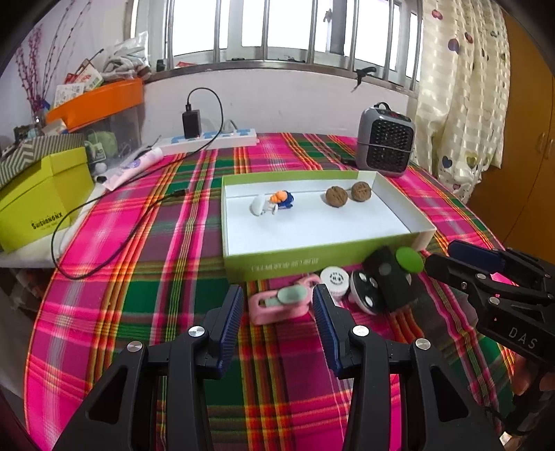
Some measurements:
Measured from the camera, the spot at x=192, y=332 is 75 millimetres away.
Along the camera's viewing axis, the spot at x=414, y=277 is 198 millimetres out.
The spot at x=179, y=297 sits 172 millimetres from the camera.
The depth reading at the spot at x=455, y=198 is 357 millimetres.
